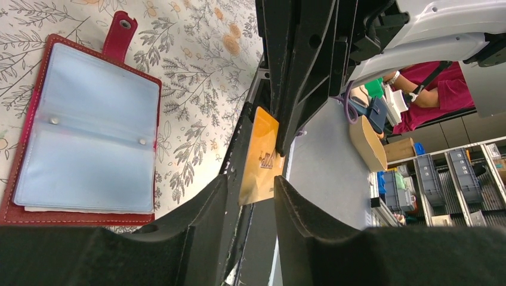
Operator: Please tell me how long the red strap is. Use mm.
Robot: 46 millimetres
Operator: Is the gold VIP card nearer to the camera than the red strap, or the other way round?
Robot: the gold VIP card
